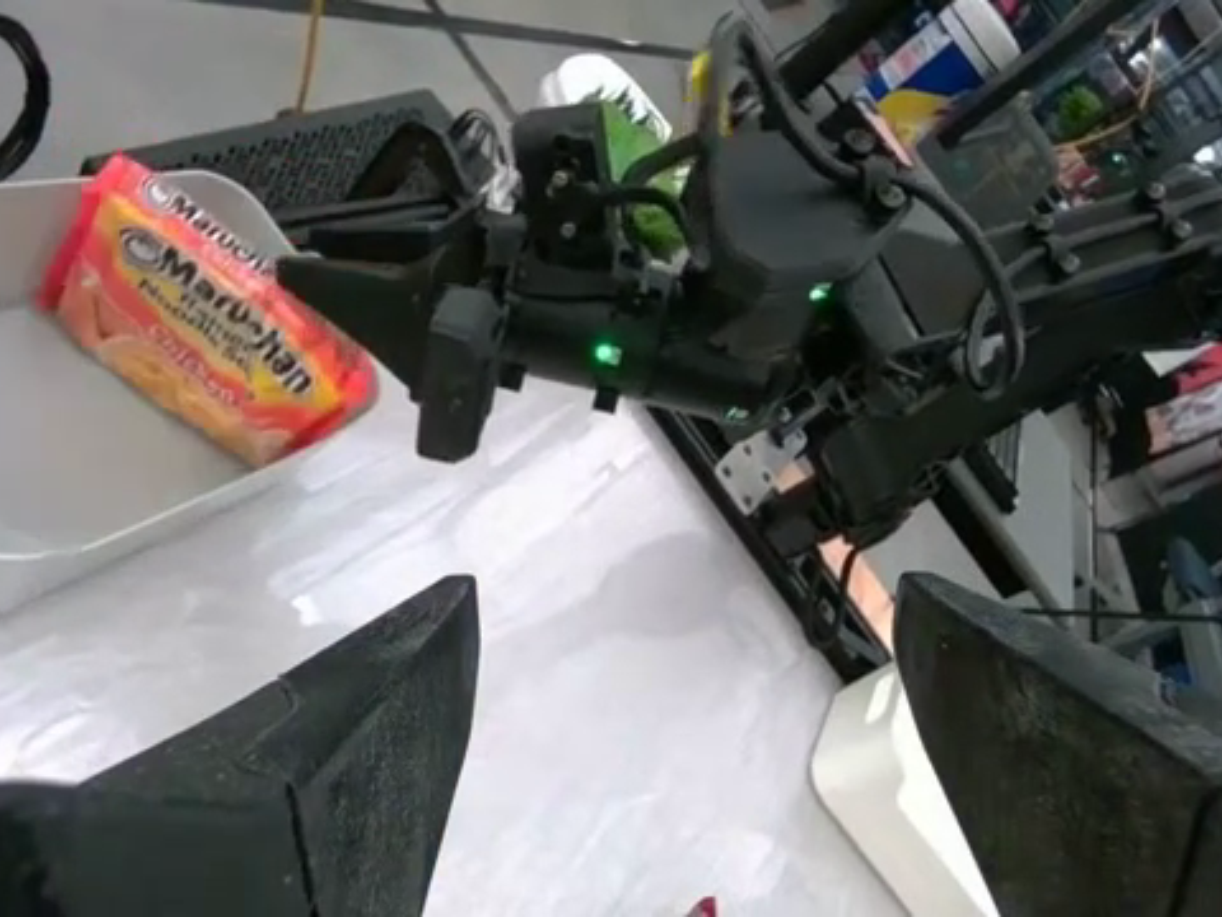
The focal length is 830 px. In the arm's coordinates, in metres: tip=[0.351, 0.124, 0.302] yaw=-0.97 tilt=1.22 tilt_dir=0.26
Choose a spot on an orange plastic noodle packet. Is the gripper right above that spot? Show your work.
Orange plastic noodle packet: at (166, 296)
Where the gripper would land: below the image
Error right in the image ≈ -0.070 m
Error up in the image ≈ 0.232 m
Image right, in the arm's axes = (cos(yaw), sin(yaw)) = (cos(-0.97), sin(-0.97)) = (0.565, -0.825)
Image up, in the arm's axes = (-sin(yaw), cos(yaw)) = (0.825, 0.565)
Move = error right × image right + error up × image up = -0.070 × (0.565, -0.825) + 0.232 × (0.825, 0.565) = (0.152, 0.189) m
New position = tip + move = (0.351, 0.124) + (0.152, 0.189) = (0.503, 0.313) m
Length of the move = √(0.152² + 0.189²) = 0.243 m
Lined up (within 0.02 m)? 0.243 ≥ 0.02, so no
